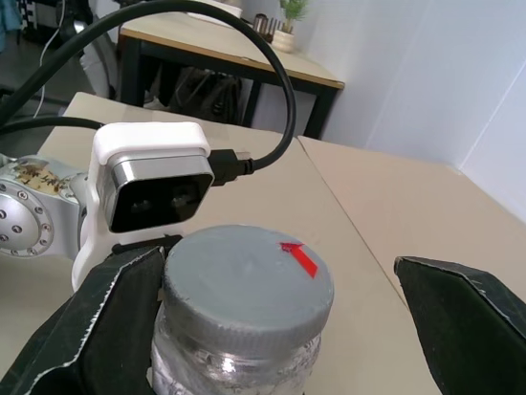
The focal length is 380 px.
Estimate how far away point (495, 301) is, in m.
0.07
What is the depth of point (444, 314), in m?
0.08
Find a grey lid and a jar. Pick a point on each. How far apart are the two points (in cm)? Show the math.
Grey lid: pixel (239, 296), depth: about 9.1 cm
Jar: pixel (242, 319), depth: about 8.4 cm
Gap in the image plane: about 0.4 cm
Depth gap = 9.1 - 8.4 = 0.7 cm
Total distance = sqrt(gap in the image plane^2 + depth gap^2) = sqrt(0.4^2 + 0.7^2) = 0.8 cm
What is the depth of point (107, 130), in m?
0.15
